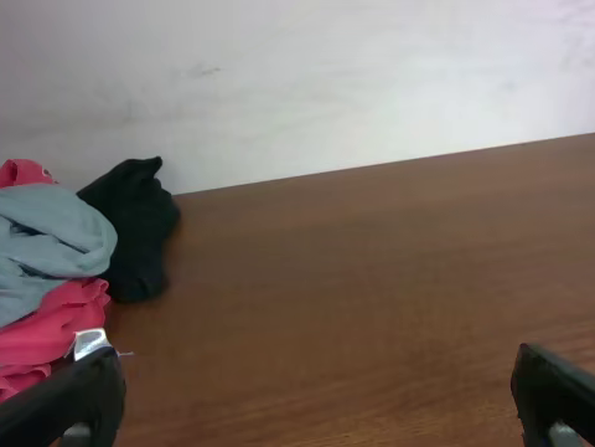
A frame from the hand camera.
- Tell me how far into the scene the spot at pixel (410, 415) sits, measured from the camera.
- about 26.5 centimeters
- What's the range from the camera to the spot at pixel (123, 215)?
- about 48.3 centimeters
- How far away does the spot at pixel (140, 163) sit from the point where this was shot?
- about 57.4 centimeters
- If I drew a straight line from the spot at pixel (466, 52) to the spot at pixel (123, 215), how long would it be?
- about 51.5 centimeters
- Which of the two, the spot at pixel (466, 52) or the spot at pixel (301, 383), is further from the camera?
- the spot at pixel (466, 52)
